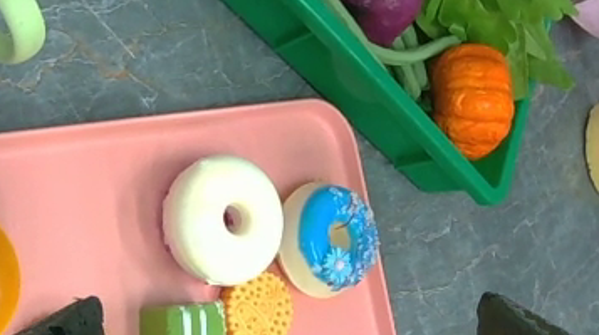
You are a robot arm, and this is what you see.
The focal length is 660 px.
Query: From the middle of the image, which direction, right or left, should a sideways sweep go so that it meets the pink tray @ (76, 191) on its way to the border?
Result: Left
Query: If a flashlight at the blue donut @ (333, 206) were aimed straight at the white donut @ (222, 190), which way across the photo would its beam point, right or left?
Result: Left
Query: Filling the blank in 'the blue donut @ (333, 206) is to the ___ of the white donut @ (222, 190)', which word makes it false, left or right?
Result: Left
